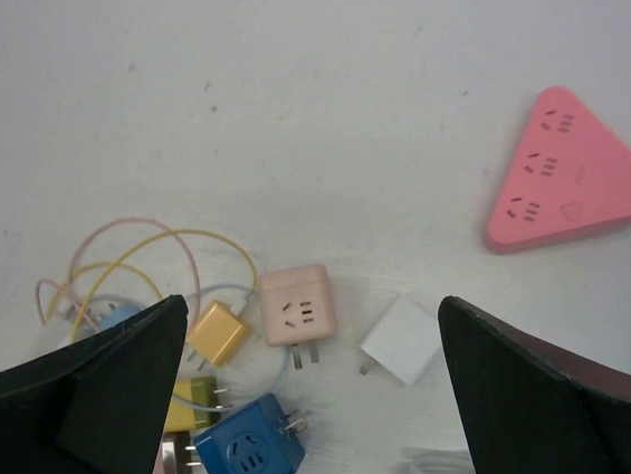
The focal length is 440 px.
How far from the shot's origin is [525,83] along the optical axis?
42.1 cm

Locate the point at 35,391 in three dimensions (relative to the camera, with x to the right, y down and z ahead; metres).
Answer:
(-0.046, 0.025, 0.070)

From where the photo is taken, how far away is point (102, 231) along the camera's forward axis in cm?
43.5

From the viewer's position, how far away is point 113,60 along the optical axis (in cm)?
48.0

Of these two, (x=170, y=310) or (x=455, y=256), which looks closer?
(x=170, y=310)

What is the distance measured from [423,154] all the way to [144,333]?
1.153ft

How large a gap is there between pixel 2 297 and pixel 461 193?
45.8cm

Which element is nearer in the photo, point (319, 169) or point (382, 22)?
point (319, 169)

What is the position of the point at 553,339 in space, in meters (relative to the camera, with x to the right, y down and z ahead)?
(0.201, 0.087, 0.366)

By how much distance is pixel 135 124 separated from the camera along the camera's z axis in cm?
45.9

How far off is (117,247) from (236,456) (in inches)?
9.16

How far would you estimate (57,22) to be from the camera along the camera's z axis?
50.0 cm

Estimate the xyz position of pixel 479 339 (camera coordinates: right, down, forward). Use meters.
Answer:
(0.043, 0.027, 0.113)

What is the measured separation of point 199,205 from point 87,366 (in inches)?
13.97

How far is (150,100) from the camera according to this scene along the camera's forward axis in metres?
0.464

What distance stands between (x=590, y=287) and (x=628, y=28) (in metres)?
0.254

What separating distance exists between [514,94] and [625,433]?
1.381 ft

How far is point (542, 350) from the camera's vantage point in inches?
3.74

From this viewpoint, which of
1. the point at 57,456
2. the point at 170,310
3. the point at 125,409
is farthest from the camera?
the point at 170,310

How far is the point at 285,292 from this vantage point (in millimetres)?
341

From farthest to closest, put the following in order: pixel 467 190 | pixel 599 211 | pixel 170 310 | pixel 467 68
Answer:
pixel 467 68
pixel 467 190
pixel 599 211
pixel 170 310

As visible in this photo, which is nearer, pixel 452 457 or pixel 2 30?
pixel 452 457

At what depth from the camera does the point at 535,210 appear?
35.9 cm
